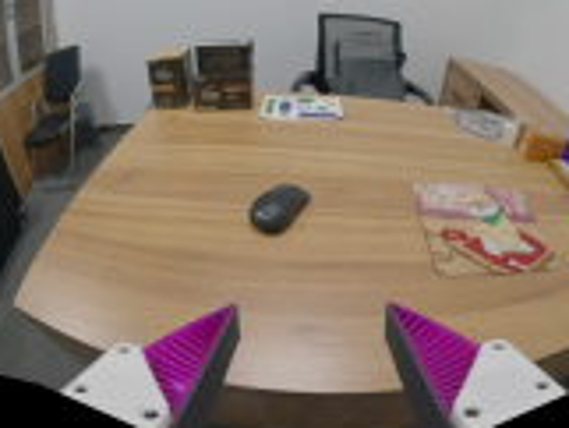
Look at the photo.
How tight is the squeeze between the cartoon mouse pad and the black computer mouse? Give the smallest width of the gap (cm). 17.9
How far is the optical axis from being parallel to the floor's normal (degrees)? 46
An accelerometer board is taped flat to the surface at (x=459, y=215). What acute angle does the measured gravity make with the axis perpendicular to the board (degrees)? 1
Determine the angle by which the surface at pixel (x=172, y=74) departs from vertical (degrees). 0
